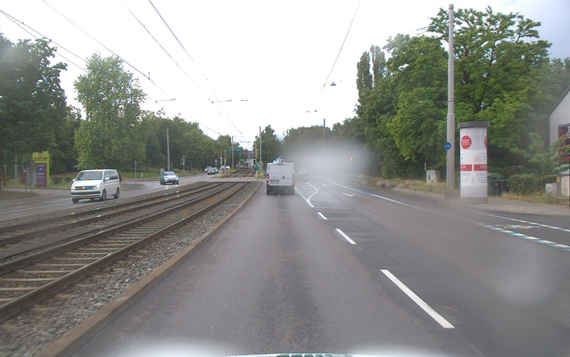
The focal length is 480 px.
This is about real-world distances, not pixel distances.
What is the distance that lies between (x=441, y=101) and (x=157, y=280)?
36.8m

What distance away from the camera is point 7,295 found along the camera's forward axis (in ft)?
22.9

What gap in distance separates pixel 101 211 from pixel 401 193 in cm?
2211

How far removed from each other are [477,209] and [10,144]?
29701 millimetres

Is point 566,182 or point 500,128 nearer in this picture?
point 566,182

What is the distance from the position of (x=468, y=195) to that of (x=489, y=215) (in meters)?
7.10

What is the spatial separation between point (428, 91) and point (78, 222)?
31054 mm

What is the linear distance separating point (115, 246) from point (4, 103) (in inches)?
1075

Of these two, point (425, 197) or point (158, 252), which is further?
point (425, 197)

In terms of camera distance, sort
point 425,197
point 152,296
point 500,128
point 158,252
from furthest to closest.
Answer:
point 500,128
point 425,197
point 158,252
point 152,296

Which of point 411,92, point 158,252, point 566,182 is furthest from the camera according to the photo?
point 411,92

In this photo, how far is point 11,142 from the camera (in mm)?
32540

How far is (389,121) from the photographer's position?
50.9 m

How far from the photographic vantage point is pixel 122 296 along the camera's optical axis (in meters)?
5.97

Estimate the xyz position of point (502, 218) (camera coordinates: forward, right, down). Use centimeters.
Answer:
(1808, 803, 153)

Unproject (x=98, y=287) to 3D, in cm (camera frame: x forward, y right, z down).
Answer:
(723, -288, 160)

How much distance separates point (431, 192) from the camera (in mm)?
30398

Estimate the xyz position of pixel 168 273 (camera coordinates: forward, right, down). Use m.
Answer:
(7.56, -1.91, 1.47)

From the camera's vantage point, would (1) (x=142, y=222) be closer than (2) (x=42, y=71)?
Yes

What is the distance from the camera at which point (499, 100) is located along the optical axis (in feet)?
125

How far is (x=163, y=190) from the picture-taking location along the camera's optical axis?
1628 inches

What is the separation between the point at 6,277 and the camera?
7938mm

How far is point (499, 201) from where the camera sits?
26.2m
